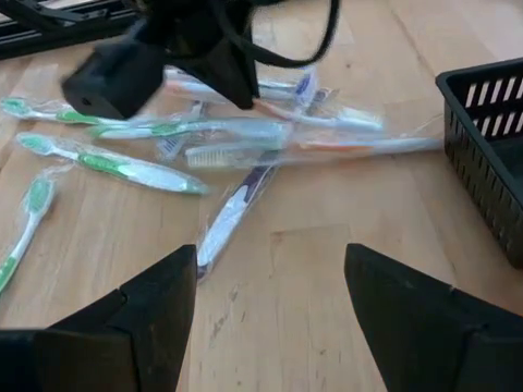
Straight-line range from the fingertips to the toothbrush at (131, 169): 18.7 centimeters.
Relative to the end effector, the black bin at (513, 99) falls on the right.
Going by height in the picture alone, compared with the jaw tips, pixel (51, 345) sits lower.
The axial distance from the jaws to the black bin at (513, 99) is 11.4 centimeters.
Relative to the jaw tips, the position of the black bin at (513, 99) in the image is higher.
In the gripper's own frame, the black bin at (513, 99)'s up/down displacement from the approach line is 3.8 centimeters up.
